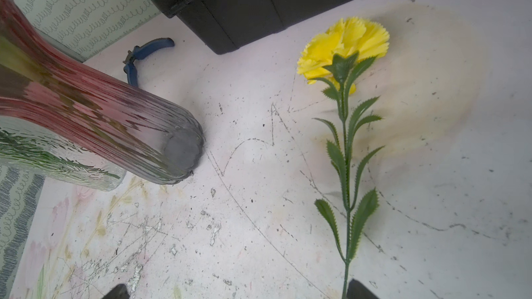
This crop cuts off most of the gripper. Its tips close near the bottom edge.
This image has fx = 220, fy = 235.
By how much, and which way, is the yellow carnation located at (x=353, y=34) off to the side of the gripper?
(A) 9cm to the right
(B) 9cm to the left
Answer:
(A) 9cm to the right
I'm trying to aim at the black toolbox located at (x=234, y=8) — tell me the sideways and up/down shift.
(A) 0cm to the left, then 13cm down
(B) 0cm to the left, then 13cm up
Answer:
(B) 0cm to the left, then 13cm up
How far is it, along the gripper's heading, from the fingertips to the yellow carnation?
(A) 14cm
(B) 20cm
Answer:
(A) 14cm
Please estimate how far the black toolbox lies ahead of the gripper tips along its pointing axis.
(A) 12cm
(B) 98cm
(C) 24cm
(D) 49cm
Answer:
(C) 24cm
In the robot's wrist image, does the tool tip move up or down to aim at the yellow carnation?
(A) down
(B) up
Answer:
(B) up
